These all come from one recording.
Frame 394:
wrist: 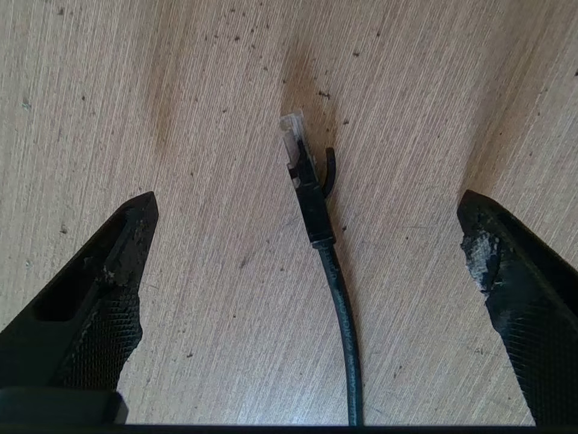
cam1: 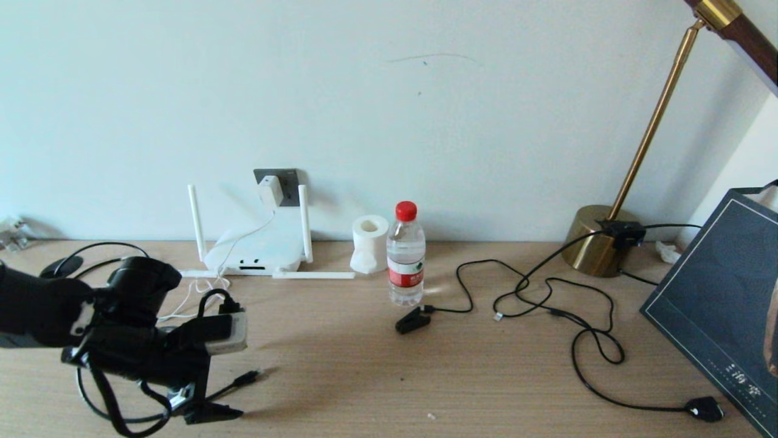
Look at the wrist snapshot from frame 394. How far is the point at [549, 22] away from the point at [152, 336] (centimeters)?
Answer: 19
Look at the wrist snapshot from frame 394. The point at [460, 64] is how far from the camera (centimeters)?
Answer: 13
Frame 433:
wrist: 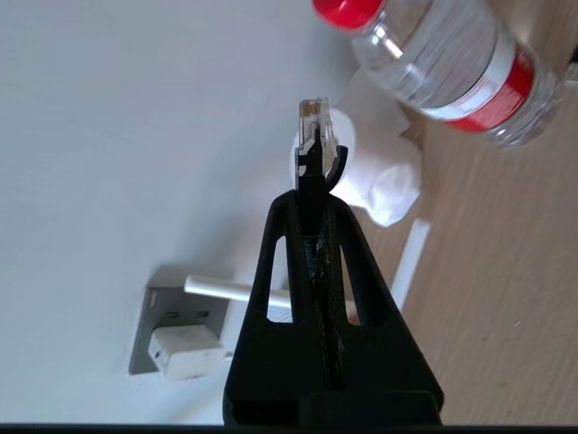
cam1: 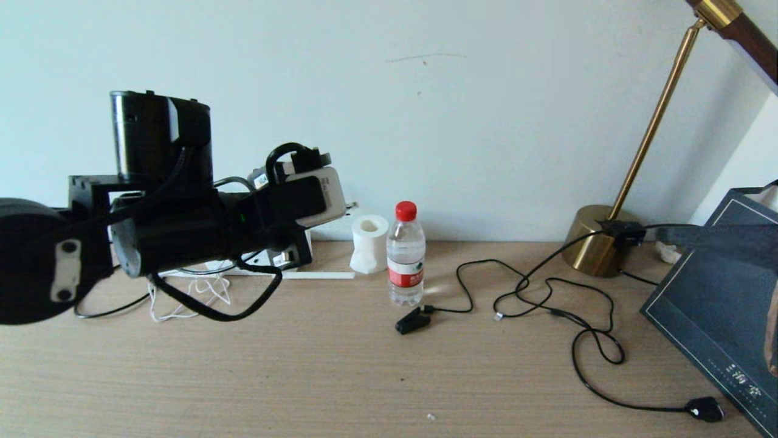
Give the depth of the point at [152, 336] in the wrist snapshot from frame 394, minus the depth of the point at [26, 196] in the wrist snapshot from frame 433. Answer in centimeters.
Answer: -13
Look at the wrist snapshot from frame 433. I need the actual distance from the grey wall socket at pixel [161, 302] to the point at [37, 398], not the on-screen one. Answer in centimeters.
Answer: 13
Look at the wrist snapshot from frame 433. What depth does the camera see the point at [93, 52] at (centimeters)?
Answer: 30
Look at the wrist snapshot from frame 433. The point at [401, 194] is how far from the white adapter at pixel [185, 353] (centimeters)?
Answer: 25
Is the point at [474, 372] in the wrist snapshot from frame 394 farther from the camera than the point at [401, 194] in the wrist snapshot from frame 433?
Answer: no
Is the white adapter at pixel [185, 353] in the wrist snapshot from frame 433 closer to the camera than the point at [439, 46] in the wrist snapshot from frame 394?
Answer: no
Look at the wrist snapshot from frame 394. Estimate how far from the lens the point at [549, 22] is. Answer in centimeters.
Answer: 12
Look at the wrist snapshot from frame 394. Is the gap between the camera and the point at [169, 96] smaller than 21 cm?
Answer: yes
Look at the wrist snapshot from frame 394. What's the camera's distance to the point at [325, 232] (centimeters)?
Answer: 14
